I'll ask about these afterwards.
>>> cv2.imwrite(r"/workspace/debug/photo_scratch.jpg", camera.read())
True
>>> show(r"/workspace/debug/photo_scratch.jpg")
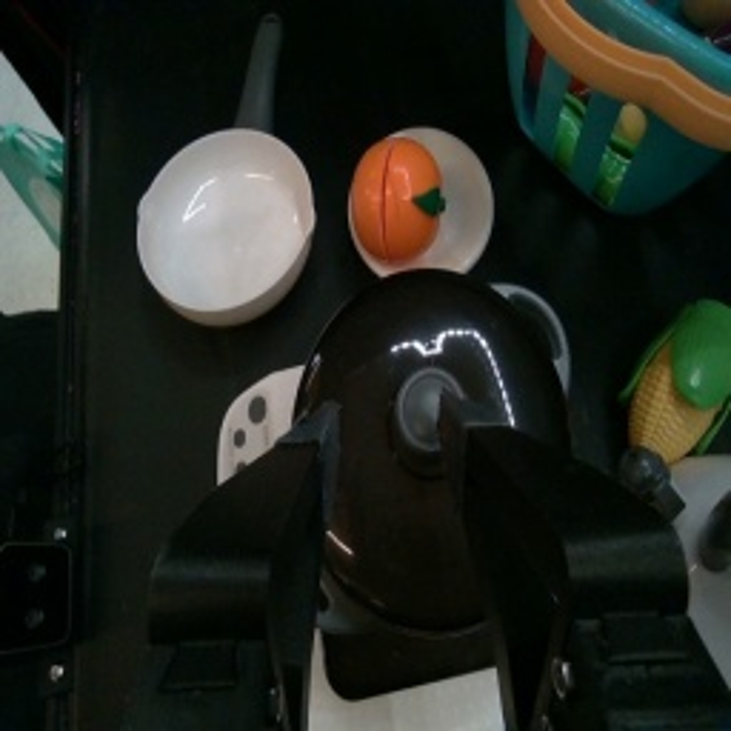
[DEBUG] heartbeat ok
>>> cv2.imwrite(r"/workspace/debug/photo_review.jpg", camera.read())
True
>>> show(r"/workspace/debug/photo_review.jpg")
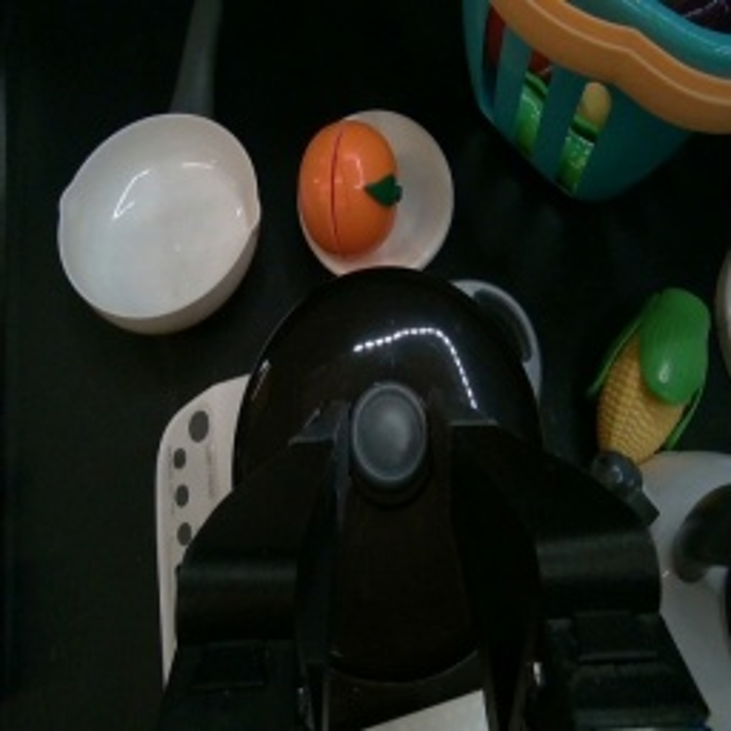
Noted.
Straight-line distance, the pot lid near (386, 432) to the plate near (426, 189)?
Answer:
7.5 inches.
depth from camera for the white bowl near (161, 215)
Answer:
11.7 inches.
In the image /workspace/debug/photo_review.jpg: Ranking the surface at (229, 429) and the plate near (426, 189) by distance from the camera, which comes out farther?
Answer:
The plate near (426, 189).
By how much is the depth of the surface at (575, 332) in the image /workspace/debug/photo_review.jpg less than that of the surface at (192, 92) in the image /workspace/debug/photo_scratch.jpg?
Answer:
4.4 inches.
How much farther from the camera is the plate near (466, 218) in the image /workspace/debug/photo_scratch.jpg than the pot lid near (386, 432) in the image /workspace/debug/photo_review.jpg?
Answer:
6.8 inches.
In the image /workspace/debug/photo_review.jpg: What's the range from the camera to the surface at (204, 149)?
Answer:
11.8 inches.
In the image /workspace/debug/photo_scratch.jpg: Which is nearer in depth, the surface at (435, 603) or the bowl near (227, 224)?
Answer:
The surface at (435, 603).
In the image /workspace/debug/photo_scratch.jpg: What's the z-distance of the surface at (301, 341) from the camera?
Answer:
12.1 inches.
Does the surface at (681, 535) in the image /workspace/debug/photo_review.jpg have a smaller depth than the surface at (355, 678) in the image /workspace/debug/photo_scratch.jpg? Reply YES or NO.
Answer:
YES.
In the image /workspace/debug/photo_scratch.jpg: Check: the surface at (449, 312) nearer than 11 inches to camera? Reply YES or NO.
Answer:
YES.
